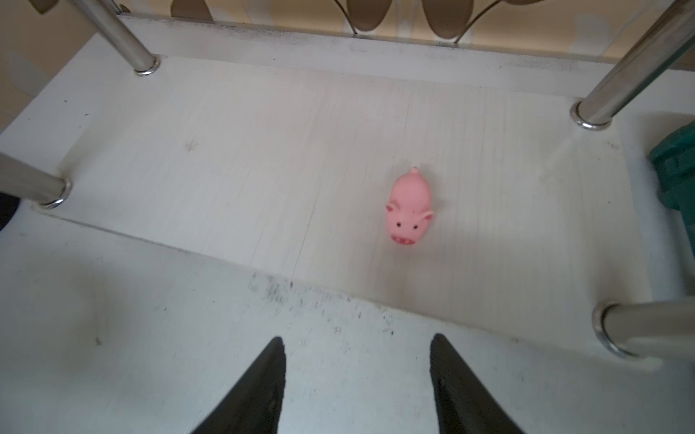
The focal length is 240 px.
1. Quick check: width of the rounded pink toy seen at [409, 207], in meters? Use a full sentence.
The rounded pink toy seen at [409, 207] is roughly 0.031 m across.
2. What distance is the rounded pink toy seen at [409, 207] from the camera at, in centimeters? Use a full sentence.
The distance between the lens and the rounded pink toy seen at [409, 207] is 16.6 cm.
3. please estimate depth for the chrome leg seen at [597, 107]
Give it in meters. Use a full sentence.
The estimated depth of the chrome leg seen at [597, 107] from the camera is 0.193 m.
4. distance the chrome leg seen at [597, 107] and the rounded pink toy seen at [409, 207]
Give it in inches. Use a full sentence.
The actual distance between the chrome leg seen at [597, 107] and the rounded pink toy seen at [409, 207] is close to 6.9 in.
